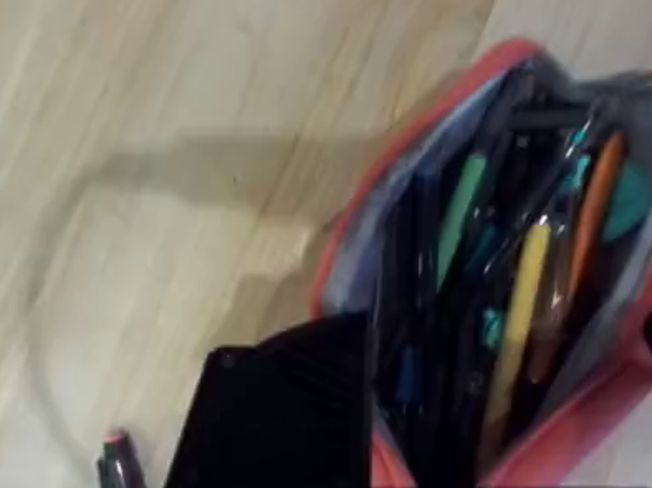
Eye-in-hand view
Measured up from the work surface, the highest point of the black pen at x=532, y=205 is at 0.038 metres.
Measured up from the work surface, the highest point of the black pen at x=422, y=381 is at 0.035 metres.
